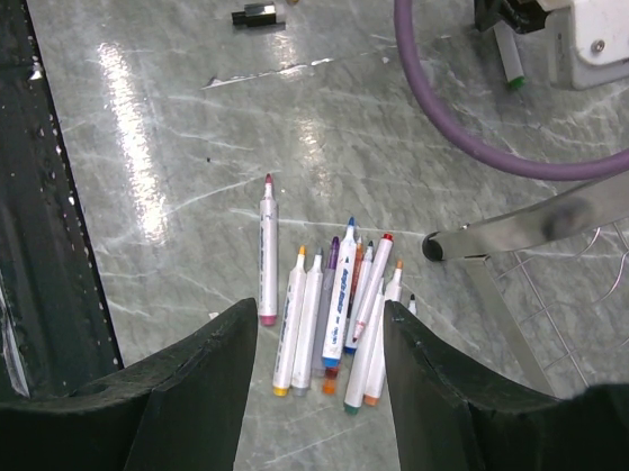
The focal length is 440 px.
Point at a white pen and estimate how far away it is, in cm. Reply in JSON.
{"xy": [296, 281], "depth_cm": 33.1}
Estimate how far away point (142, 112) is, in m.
0.331
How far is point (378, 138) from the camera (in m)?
0.354
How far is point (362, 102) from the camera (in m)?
0.354
